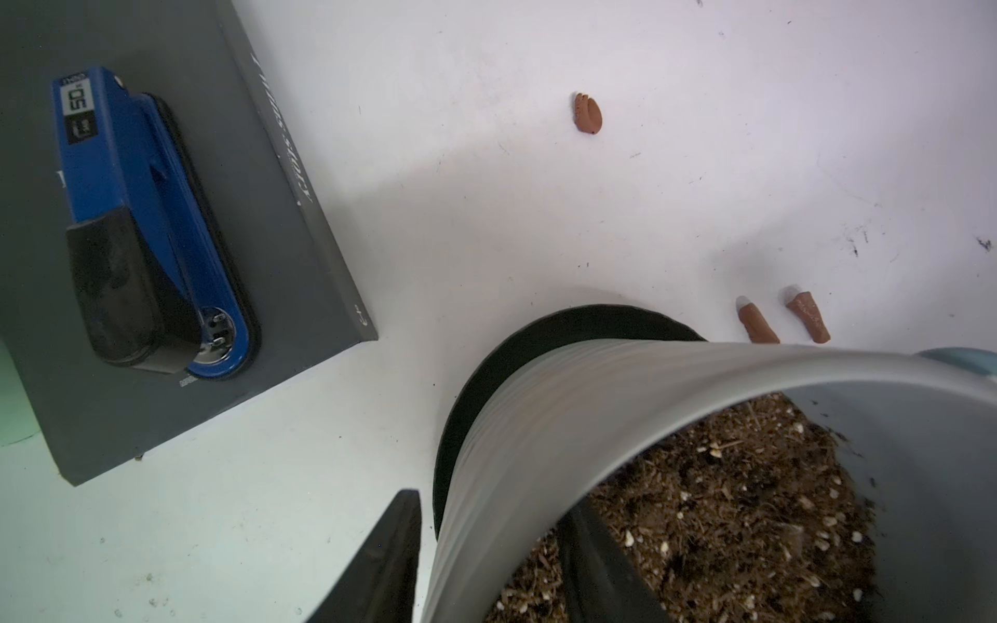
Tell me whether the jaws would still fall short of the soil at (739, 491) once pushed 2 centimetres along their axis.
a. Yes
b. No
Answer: a
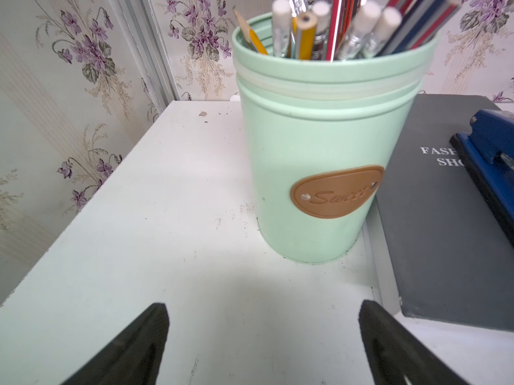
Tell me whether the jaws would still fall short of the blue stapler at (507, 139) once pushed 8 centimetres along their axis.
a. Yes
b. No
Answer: a
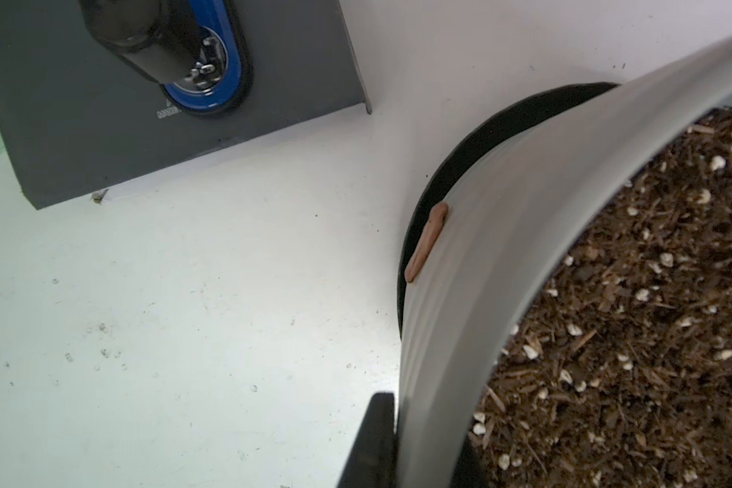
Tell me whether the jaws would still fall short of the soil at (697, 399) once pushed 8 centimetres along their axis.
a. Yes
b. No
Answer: b
